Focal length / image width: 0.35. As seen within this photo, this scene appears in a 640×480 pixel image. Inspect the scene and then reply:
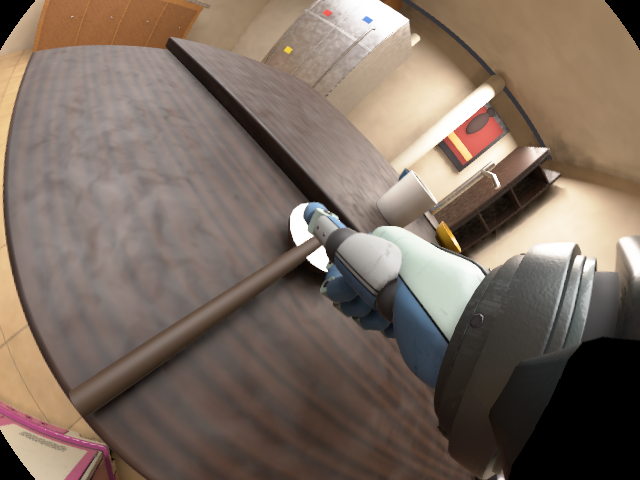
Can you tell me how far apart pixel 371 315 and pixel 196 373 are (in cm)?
11.6

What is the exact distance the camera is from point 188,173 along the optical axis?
19.4 cm

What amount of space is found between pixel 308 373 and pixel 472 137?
326.4 cm

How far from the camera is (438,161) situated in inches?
105.17

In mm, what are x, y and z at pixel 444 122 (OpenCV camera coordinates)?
(1503, -1418, 2160)

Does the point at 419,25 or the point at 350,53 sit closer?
the point at 350,53

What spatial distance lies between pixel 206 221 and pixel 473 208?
241.4 cm

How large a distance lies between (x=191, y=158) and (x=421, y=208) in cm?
36.1

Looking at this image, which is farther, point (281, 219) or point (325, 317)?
point (281, 219)

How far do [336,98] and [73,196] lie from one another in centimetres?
218.8

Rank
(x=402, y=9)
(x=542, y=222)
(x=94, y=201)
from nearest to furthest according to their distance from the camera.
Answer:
(x=94, y=201) < (x=542, y=222) < (x=402, y=9)

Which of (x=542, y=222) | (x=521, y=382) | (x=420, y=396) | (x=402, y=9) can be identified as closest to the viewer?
(x=521, y=382)

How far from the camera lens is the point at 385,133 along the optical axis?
9.259 feet

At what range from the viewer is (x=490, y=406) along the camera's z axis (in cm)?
2.2

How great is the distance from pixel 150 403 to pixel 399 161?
2949 millimetres

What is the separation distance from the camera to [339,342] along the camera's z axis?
8.15 inches

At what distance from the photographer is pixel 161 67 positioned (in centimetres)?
25.2

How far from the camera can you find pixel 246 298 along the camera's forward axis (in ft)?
0.493

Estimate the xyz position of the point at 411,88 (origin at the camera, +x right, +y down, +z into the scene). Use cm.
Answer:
(125.1, -207.2, 240.3)

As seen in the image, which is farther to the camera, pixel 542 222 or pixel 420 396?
pixel 542 222

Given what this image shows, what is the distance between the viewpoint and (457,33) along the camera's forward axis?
1.590m

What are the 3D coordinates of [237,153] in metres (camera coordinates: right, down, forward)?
(-0.109, -0.114, 0.268)

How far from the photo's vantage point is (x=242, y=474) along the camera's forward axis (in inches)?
3.15
